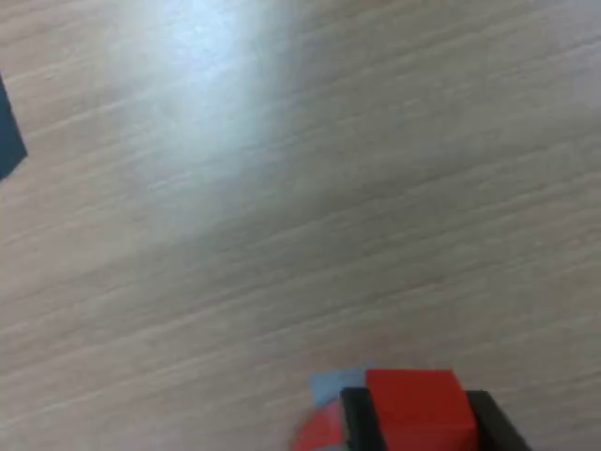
The camera sees the point at (539, 119) at a depth of 0.25 m.
Looking through the camera, the point at (337, 348) is about 0.27 m away.
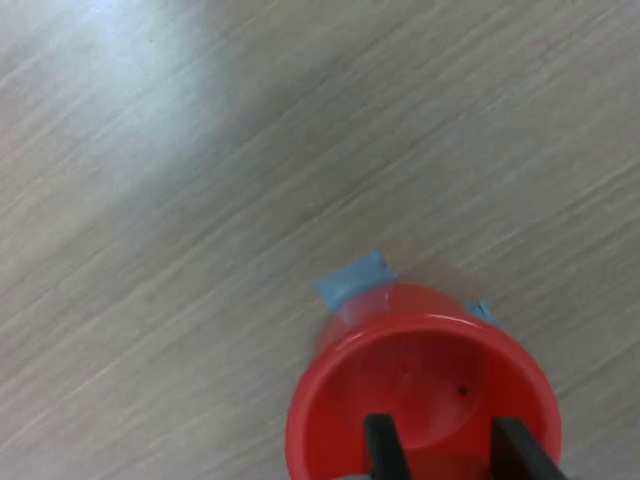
The camera sees the point at (347, 332) at a depth of 0.21 m.
Looking through the camera, the point at (553, 86) is about 0.26 m away.
